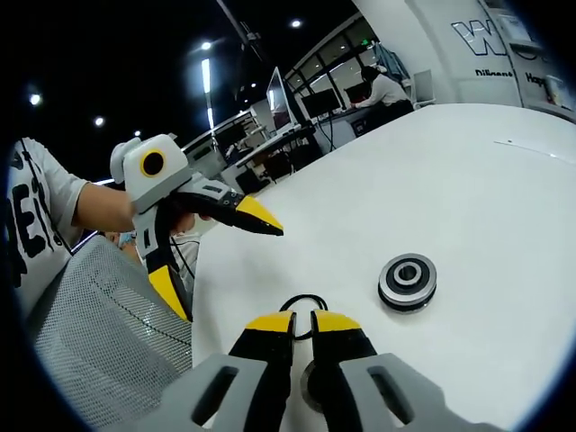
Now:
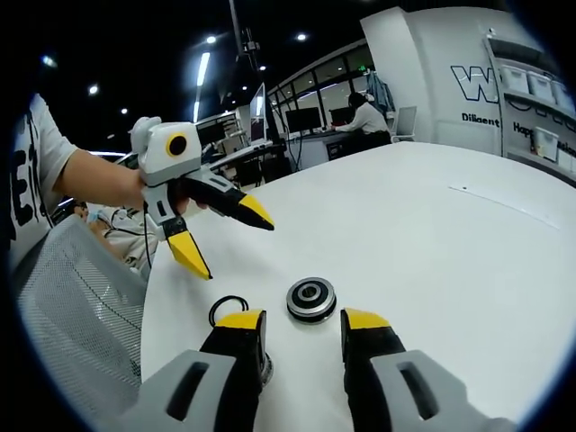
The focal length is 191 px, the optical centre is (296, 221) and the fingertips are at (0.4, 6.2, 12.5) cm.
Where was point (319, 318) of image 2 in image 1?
[418, 306]
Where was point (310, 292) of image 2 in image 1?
[407, 273]
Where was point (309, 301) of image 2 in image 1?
[408, 284]
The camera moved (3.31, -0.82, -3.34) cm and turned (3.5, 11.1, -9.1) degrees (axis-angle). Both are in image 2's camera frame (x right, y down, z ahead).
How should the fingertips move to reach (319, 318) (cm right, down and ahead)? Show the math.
In image 1: (418, 306)
Lens distortion: too large to triangulate
Depth by eye ≈ 14.3 cm
Right of the camera ≈ 1.9 cm
Down from the camera ≈ 8.0 cm
From the fingertips = (right, down, depth) − fingertips = (1.9, 8.0, 14.3) − (0.4, 6.2, 12.5) = (1.5, 1.8, 1.8) cm
Between the fingers? no
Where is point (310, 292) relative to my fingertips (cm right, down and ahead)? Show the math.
In image 1: (407, 273)
Lens distortion: too large to triangulate
Depth by eye ≈ 15.8 cm
Right of the camera ≈ 1.2 cm
Down from the camera ≈ 6.1 cm
From the fingertips = (right, down, depth) − fingertips = (1.2, 6.1, 15.8) − (0.4, 6.2, 12.5) = (0.8, -0.1, 3.3) cm
Between the fingers? no
